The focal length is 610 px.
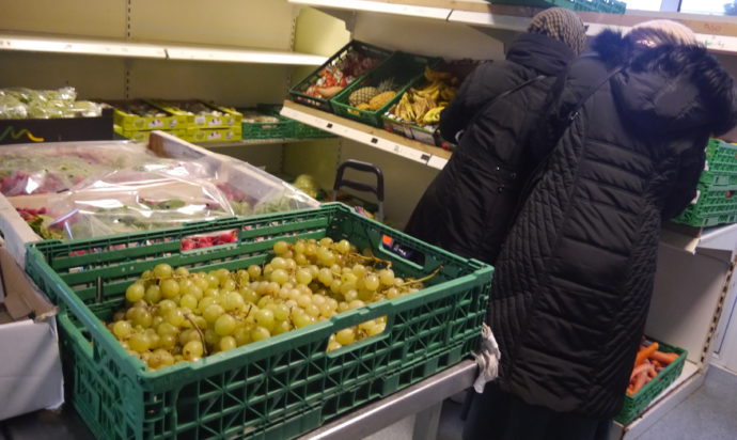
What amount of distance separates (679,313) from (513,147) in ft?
4.56

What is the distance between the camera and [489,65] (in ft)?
6.91

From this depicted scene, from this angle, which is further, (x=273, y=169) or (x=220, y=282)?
(x=273, y=169)

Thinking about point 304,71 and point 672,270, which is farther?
point 304,71

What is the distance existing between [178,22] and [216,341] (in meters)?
3.14

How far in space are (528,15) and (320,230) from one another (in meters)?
1.51

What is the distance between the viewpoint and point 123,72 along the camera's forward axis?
139 inches

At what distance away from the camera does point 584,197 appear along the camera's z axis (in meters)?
1.84

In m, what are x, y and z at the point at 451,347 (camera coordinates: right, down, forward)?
(0.16, 0.24, 1.14)

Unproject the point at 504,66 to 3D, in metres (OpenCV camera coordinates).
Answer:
(0.46, -0.52, 2.07)

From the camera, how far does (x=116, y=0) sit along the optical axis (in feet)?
11.0

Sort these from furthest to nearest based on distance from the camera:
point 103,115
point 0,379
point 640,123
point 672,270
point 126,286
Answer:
point 672,270
point 103,115
point 640,123
point 126,286
point 0,379

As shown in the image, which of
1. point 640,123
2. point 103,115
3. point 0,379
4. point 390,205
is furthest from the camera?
point 390,205

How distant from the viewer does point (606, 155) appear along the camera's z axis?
1817 mm

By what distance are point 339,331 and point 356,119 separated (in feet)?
7.32

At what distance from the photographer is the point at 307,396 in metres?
0.90

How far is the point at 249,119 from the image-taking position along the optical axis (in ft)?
12.2

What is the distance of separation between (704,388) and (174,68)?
3408mm

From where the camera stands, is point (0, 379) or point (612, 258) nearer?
point (0, 379)

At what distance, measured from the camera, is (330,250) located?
1294 mm

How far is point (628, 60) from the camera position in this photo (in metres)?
1.80

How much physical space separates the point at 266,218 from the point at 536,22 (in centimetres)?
127

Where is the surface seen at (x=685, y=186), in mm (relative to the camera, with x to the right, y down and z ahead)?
(974, -103, 1879)
